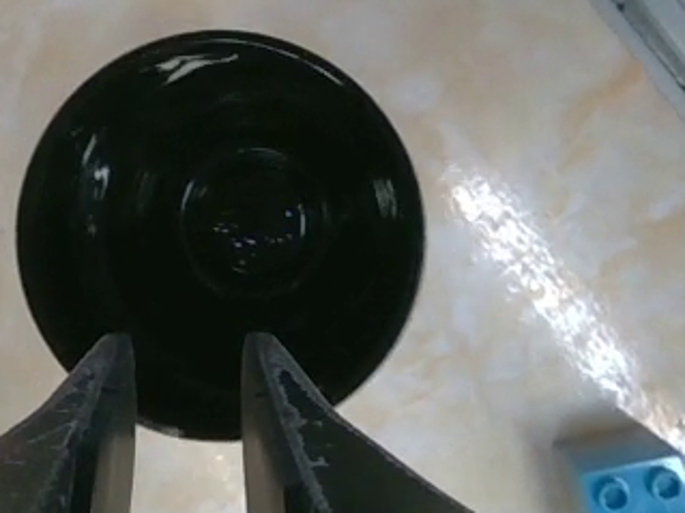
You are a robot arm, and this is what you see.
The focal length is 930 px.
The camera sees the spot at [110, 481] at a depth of 0.108 m.
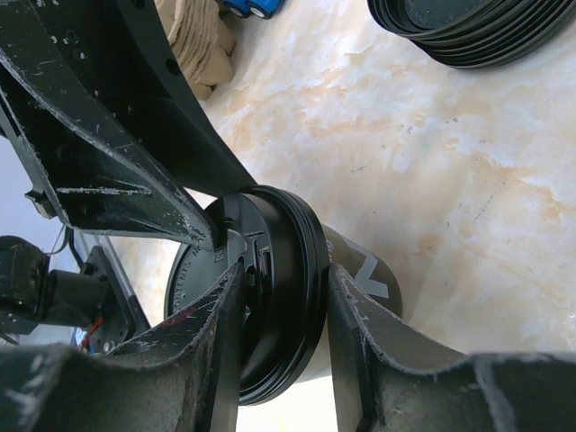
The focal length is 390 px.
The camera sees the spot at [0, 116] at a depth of 0.175 m.
